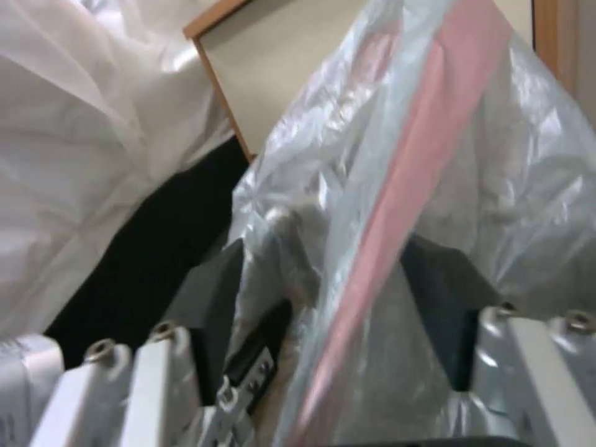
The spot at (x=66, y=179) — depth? Estimated at 33.8 cm.
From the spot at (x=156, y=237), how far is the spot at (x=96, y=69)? approx 20.9 cm
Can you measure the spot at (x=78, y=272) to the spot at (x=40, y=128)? Somewhere around 13.4 cm.
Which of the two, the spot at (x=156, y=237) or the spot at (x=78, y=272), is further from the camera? The spot at (x=156, y=237) is deeper.
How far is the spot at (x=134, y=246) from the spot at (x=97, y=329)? About 9.7 cm, straight-line.
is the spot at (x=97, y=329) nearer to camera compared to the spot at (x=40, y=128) no
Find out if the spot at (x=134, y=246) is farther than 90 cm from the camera no
